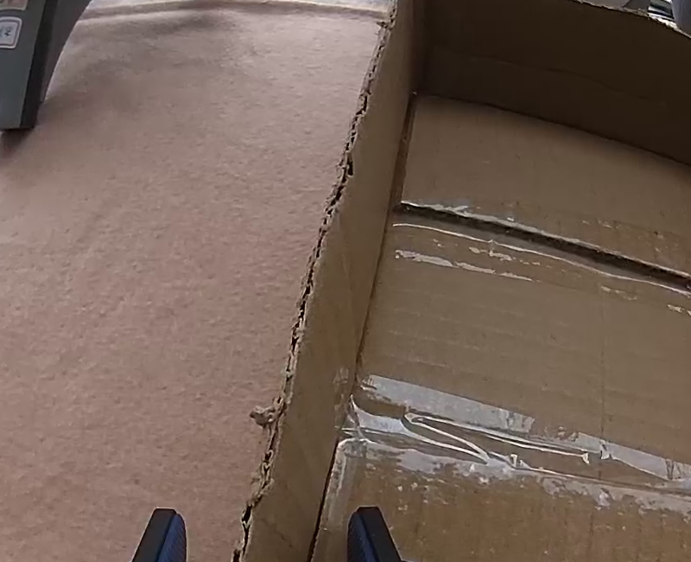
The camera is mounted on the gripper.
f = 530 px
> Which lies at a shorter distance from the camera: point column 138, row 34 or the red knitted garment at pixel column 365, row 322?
not in the image
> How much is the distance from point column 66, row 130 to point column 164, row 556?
21.3 centimetres
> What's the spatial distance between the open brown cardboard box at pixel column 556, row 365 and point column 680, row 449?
4.9 centimetres
